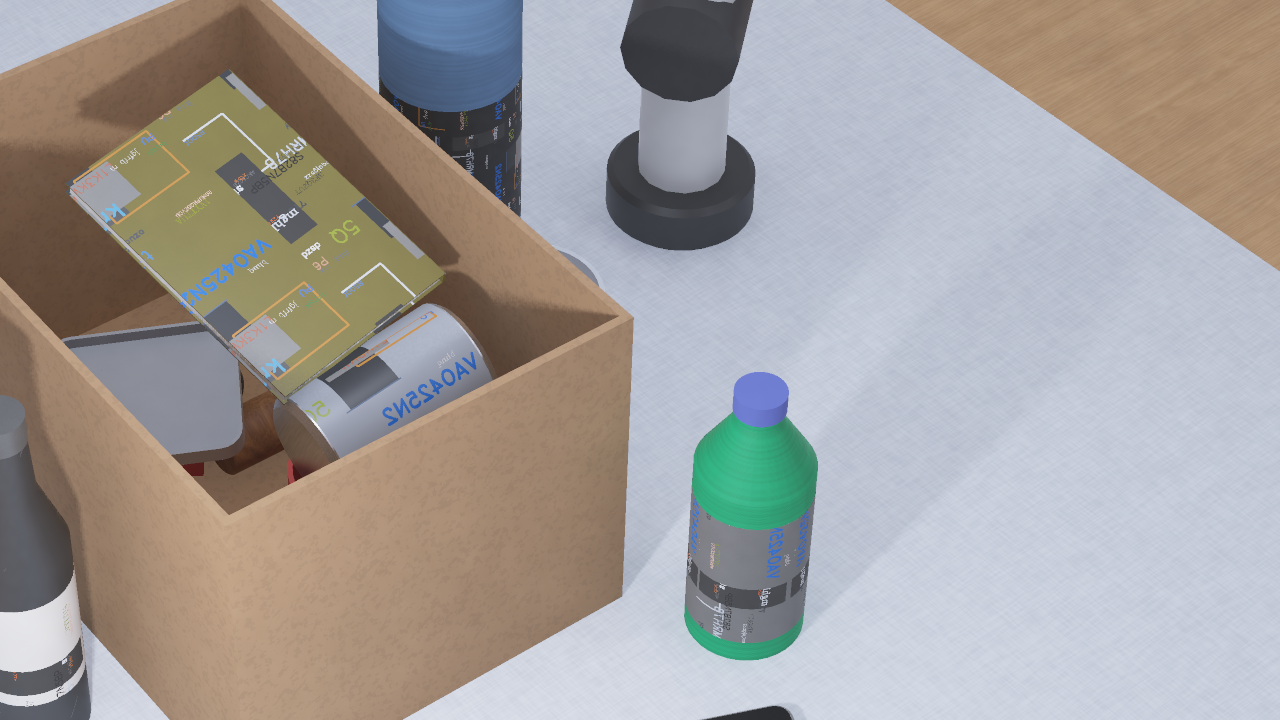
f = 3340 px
What distance separates the book at (x=255, y=234) from the camera (m)? Use a full sentence.
=> By my estimate, the book at (x=255, y=234) is 1.9 metres from the camera.
Which is more close to camera, the spot at (x=665, y=210) or the bottle at (x=750, y=526)? Use a full sentence.
=> Out of the spot at (x=665, y=210) and the bottle at (x=750, y=526), closest to the camera is the bottle at (x=750, y=526).
Tell me the distance from the viewpoint to the spot at (x=496, y=610). (in m) Use a full sentence.
=> The distance between the lens and the spot at (x=496, y=610) is 1.9 metres.
Tell me the distance from the camera to the can at (x=382, y=387). (in m) Use a full sentence.
=> The distance between the lens and the can at (x=382, y=387) is 1.8 metres.
Checking: how far is the spot at (x=733, y=491) from my camera right now (m)? Use a full sentence.
=> The distance from the camera to the spot at (x=733, y=491) comes out to 1.8 metres.
